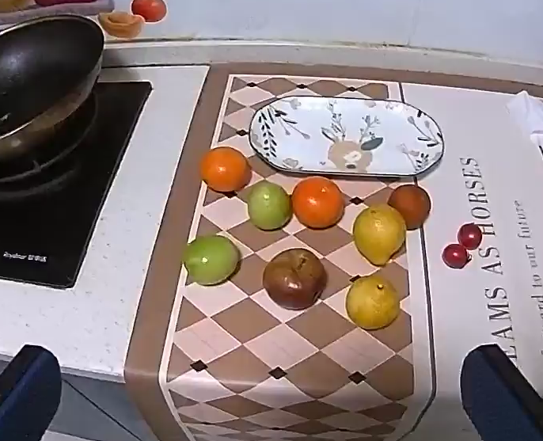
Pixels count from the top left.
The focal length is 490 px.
Q: Can you tell how far the spot at 165,122 is from the camera (inches)? Tell me briefly.
A: It's 28.9 in away.
Q: So is the spot at 494,169 further from the camera than 20 in, would you say? True or false?
A: True
Q: Work out how far the spot at 213,306 is from the camera's viewpoint. Use inches. Tell me briefly.
A: Approximately 21.3 in.
